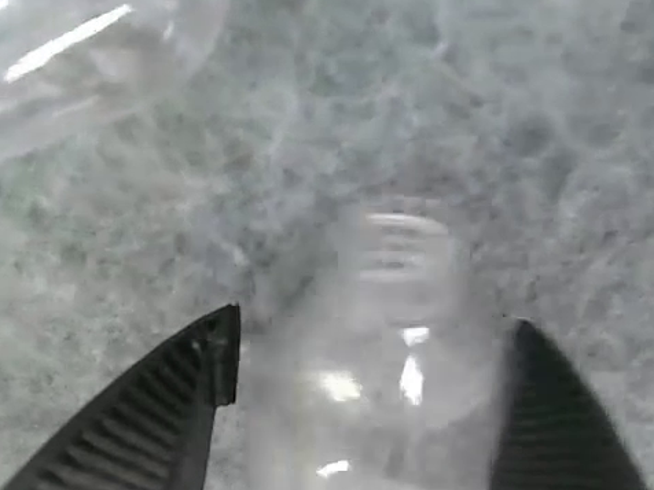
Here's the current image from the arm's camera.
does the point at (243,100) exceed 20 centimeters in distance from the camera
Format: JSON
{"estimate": false}
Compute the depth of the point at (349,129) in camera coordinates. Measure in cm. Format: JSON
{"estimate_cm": 11.3}
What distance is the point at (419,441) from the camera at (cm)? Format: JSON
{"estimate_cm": 13.4}
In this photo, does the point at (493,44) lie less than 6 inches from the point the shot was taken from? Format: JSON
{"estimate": true}
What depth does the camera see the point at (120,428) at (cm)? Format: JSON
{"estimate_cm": 9.3}
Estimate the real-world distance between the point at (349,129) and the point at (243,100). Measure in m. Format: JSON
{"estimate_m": 0.020}
